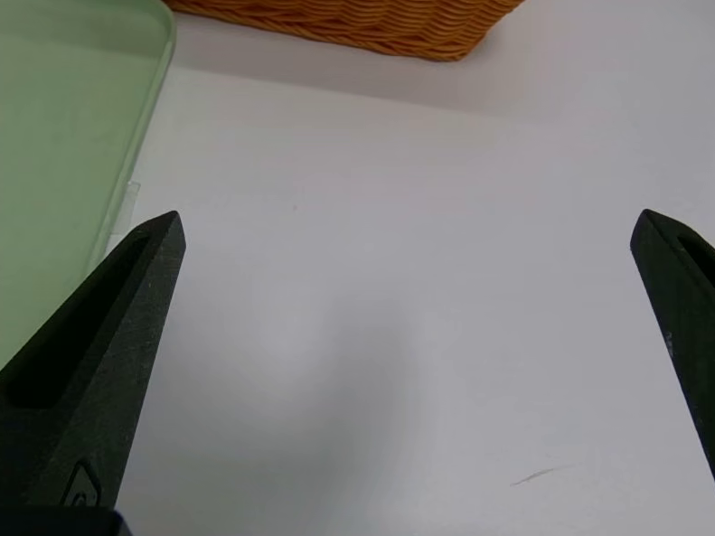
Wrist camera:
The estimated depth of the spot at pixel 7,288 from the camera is 250 mm.
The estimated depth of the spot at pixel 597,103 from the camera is 370 mm.
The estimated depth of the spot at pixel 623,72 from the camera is 390 mm.
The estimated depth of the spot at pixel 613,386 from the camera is 274 mm.
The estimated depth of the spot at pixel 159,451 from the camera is 230 mm.
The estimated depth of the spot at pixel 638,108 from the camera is 374 mm.
